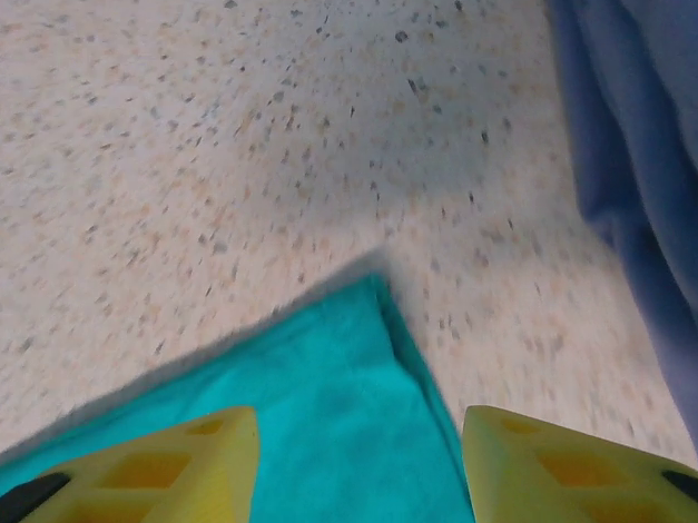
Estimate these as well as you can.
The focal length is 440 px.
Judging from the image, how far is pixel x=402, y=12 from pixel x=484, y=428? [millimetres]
116
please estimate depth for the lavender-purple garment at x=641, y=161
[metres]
0.09
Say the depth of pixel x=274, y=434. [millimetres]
153
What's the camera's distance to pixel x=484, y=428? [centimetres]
8
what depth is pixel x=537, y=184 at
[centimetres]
12
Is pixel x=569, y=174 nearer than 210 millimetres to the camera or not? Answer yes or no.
Yes
